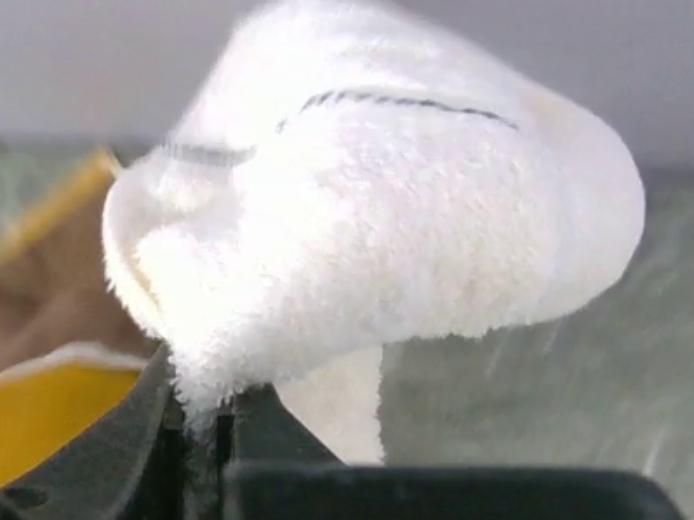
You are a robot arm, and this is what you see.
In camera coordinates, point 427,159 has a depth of 0.147 m.
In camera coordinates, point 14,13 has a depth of 0.261 m.
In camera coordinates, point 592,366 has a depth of 0.329 m.
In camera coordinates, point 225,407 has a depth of 0.102 m.
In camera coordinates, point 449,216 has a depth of 0.144 m.
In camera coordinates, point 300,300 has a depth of 0.129 m.
